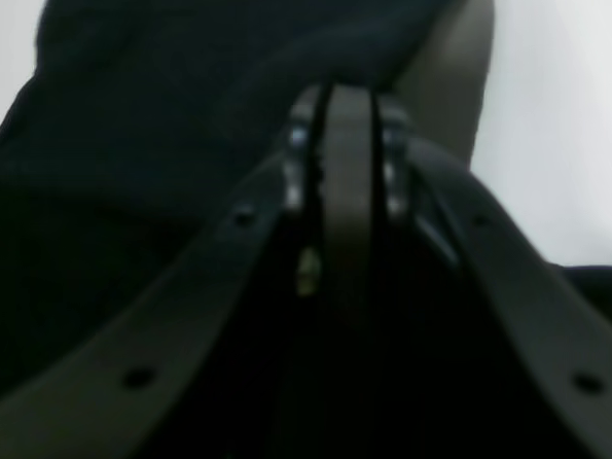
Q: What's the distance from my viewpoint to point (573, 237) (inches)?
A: 5.6 in
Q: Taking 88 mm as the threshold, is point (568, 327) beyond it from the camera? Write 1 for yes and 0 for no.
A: 0
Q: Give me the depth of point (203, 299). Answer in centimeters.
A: 7.2 cm
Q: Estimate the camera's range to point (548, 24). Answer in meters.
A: 0.151 m
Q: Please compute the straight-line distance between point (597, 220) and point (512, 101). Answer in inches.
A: 1.6 in
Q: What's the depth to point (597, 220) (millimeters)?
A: 140 mm
